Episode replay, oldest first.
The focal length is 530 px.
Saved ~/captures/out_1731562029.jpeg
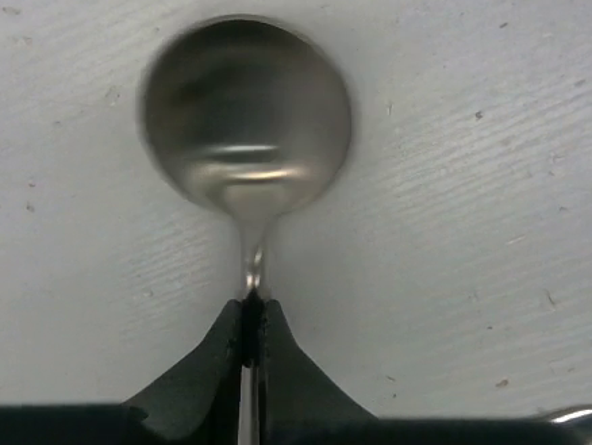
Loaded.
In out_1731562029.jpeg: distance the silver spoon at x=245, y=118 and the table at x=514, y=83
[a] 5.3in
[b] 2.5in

b

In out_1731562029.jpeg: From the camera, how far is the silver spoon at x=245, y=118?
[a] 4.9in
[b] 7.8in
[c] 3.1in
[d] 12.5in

a

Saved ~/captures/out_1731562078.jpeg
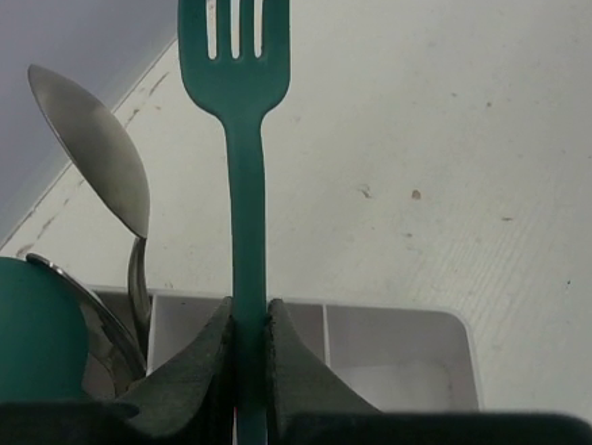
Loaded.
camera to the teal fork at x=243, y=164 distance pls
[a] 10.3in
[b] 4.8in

b

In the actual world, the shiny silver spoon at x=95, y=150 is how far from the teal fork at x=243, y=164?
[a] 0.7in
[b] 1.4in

b

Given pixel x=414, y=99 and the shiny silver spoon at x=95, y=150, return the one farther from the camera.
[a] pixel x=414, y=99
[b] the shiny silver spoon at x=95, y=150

a

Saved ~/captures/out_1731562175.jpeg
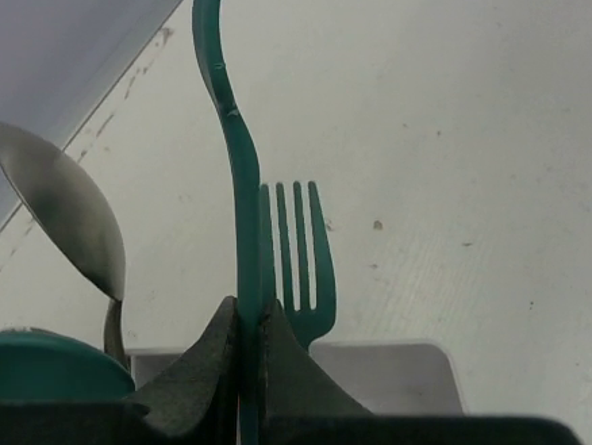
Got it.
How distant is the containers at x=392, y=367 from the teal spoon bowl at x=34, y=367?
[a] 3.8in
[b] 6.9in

b

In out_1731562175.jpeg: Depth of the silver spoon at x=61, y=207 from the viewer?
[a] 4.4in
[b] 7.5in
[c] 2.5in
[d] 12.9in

a

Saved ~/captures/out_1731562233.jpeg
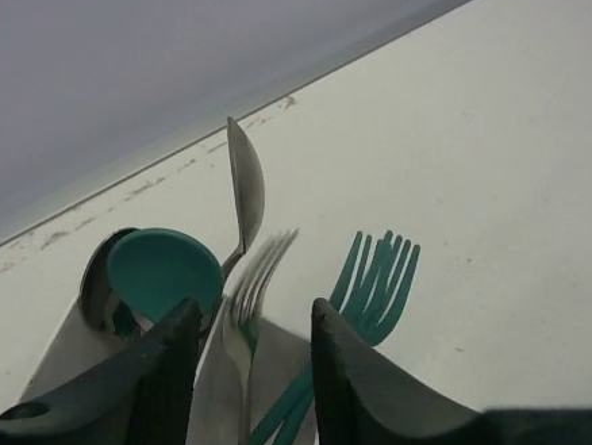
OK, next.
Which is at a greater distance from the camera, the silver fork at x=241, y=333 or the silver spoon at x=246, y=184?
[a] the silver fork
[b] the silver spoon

a

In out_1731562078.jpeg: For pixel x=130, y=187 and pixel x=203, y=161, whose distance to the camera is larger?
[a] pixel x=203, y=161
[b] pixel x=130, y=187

a

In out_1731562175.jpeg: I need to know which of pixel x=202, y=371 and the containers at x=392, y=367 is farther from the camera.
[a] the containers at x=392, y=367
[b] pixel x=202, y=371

a

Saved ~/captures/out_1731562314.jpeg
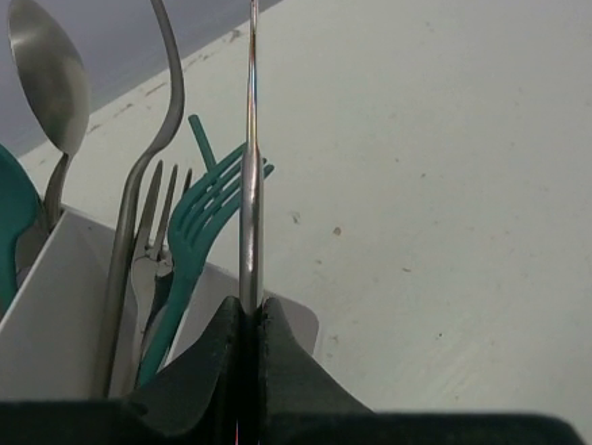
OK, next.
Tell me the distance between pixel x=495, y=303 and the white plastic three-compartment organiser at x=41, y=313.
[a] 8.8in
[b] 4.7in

a

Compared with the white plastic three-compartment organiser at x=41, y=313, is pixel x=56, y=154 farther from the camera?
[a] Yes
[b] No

a

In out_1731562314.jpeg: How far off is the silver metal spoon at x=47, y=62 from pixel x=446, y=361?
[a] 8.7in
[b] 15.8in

a

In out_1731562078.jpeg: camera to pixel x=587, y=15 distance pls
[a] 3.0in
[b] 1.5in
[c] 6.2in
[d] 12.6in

d

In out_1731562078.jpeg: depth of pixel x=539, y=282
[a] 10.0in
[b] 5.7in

a

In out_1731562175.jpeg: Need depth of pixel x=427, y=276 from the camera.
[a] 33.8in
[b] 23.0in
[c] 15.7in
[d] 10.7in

d

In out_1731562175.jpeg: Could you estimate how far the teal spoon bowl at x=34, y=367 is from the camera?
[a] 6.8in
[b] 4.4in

b

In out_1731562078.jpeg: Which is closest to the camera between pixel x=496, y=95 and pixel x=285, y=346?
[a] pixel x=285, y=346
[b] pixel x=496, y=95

a

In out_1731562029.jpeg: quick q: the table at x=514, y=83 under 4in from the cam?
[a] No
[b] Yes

a

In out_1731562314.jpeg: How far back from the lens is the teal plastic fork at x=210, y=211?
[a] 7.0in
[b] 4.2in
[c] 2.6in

a

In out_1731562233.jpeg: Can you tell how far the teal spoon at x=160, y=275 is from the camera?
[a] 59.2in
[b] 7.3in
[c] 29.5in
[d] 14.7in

b

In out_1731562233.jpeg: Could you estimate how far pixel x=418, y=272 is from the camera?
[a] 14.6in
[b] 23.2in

a

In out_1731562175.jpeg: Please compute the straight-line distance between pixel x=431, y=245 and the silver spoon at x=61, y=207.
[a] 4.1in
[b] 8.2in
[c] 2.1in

b

